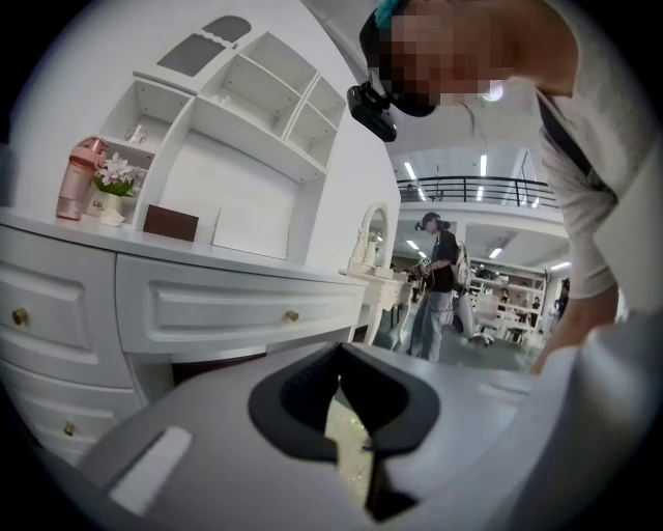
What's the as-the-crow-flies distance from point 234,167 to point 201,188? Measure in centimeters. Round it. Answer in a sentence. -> It comes to 20 cm.
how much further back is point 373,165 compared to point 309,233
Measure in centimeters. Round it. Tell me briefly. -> 72 cm.
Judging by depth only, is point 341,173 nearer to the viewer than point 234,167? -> no
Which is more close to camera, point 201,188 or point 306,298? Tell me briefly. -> Point 306,298.
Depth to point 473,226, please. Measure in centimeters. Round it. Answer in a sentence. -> The camera is 299 cm from point 473,226.
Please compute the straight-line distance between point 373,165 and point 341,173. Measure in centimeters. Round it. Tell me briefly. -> approx 62 cm
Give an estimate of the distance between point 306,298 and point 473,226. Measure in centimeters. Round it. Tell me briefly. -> Just about 447 cm.
